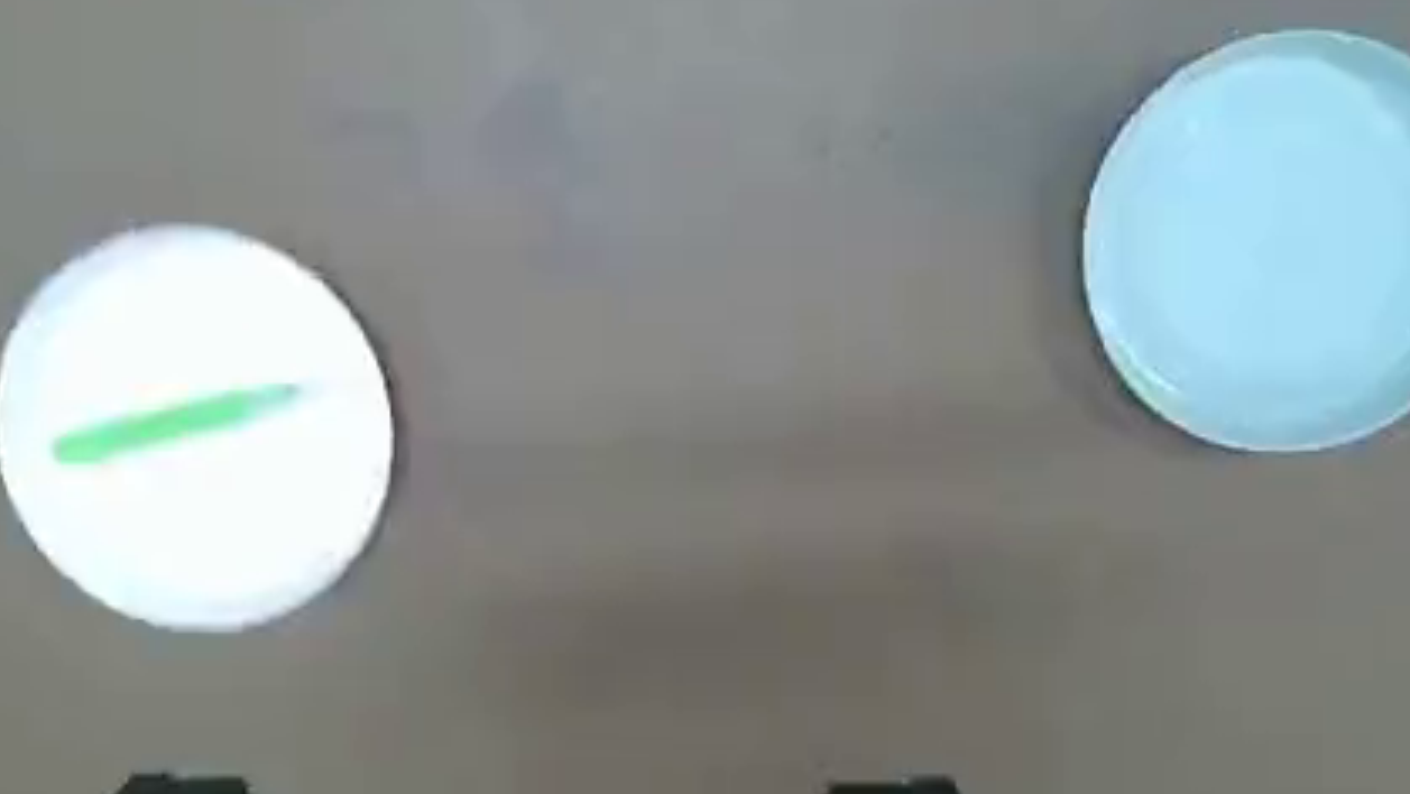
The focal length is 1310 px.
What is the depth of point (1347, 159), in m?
0.574
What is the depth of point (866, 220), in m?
0.589
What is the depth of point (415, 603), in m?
0.617
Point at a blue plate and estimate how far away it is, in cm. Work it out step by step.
Position in the image: (1297, 230)
Endpoints: (1295, 31), (1295, 449)
Span in the image = 449 - 31 = 418 px
Physical span ~ 18.5 cm
Distance from the camera = focal length * physical span / span in the image = 1310 * 18.5 / 418 = 58.0 cm
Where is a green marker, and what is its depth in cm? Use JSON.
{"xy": [233, 408], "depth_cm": 59.9}
